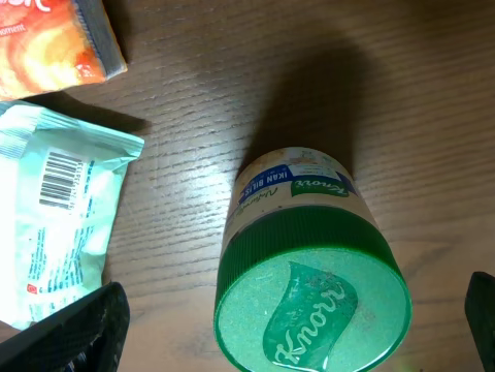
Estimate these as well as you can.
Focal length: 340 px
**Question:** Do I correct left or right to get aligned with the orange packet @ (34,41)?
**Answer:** left

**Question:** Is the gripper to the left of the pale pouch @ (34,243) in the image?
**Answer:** no

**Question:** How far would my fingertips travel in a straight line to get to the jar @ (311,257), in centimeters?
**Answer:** about 1.5 cm

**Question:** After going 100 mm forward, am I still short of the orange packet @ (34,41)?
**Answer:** no

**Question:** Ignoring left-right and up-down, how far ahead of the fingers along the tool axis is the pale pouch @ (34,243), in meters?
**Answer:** about 0.052 m

